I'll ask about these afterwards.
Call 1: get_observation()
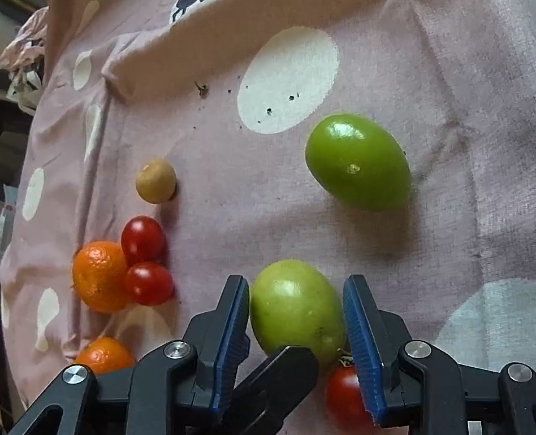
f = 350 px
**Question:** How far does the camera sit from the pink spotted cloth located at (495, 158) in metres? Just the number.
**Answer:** 0.102

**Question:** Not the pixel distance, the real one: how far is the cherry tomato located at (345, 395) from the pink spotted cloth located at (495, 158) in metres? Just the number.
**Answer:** 0.099

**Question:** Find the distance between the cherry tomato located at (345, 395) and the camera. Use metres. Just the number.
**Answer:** 0.109

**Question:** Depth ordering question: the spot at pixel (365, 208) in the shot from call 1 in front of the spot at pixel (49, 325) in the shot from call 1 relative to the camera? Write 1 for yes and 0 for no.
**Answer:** 1

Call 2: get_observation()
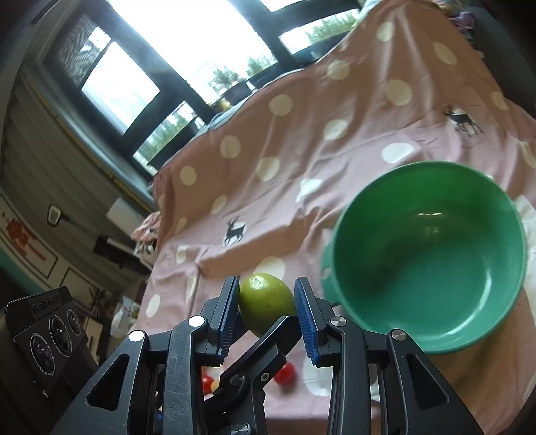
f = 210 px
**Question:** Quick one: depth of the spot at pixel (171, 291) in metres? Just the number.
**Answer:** 0.484

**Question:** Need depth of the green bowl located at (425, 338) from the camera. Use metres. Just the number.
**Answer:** 0.137

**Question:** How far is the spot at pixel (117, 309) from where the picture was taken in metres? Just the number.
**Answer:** 0.935

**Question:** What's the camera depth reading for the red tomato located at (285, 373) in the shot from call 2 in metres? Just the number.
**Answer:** 0.195

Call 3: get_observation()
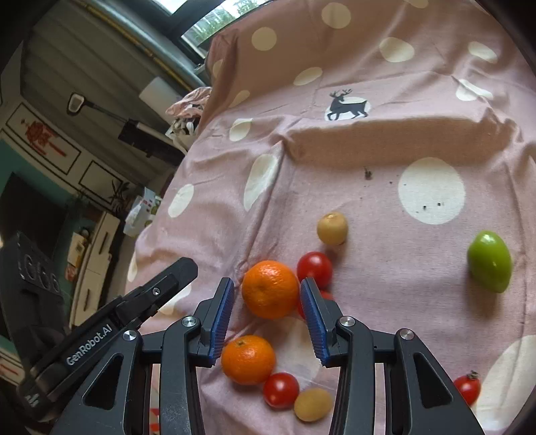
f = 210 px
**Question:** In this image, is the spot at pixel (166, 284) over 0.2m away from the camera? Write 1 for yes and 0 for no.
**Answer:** 0

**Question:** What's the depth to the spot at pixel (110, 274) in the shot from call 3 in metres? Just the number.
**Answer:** 1.559

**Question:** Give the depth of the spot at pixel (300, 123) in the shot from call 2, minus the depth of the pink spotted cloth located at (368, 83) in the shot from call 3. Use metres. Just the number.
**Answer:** 0.259

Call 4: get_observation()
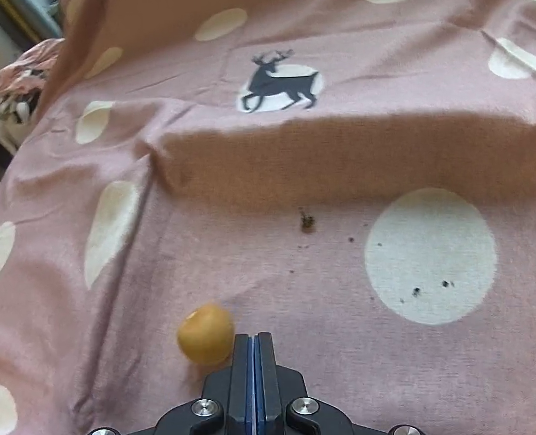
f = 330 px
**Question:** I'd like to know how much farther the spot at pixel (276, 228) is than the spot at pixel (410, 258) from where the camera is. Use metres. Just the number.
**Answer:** 0.031

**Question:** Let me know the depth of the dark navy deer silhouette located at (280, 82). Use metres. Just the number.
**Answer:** 0.251

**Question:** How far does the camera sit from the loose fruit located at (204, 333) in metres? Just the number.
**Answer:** 0.134

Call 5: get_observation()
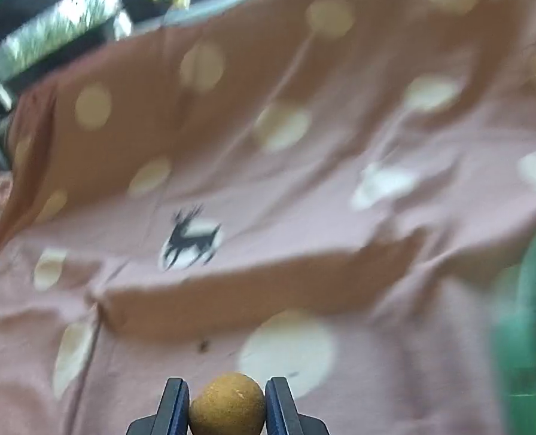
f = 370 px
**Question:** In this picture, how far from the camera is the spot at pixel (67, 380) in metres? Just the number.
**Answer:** 0.246

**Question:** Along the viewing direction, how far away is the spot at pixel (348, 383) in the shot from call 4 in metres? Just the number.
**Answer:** 0.124

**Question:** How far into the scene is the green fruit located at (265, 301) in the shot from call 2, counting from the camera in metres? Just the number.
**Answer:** 0.111

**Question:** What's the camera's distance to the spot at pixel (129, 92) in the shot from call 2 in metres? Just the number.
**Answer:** 0.931

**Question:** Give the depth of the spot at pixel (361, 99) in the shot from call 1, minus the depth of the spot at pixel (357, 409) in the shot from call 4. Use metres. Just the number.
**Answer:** 0.041

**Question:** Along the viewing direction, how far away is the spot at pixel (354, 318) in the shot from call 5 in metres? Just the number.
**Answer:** 0.254

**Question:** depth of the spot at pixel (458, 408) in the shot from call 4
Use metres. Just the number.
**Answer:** 0.102

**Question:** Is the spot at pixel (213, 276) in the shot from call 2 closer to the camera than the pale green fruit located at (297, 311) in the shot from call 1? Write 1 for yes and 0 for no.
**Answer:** 0

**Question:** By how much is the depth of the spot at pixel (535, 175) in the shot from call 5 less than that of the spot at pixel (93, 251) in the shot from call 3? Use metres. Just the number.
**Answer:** 1.112

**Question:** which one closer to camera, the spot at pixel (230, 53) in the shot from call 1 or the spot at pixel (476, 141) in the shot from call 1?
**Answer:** spot at pixel (476, 141) in the shot from call 1

